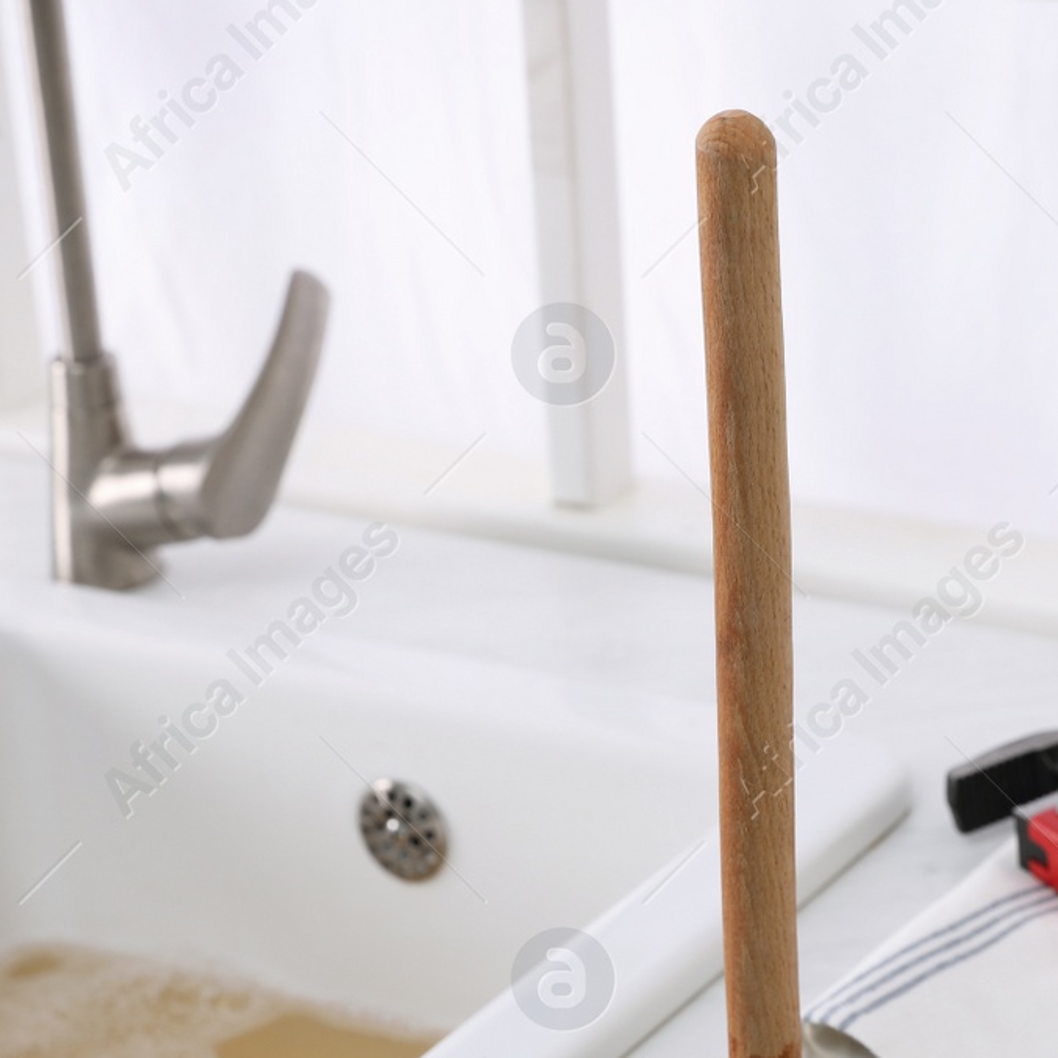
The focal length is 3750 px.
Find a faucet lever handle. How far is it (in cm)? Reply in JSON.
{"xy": [264, 418], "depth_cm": 154.6}
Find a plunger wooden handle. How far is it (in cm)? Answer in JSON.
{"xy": [747, 608], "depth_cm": 99.4}
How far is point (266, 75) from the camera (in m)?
1.96
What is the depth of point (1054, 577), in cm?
155.4
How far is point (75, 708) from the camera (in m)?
1.51
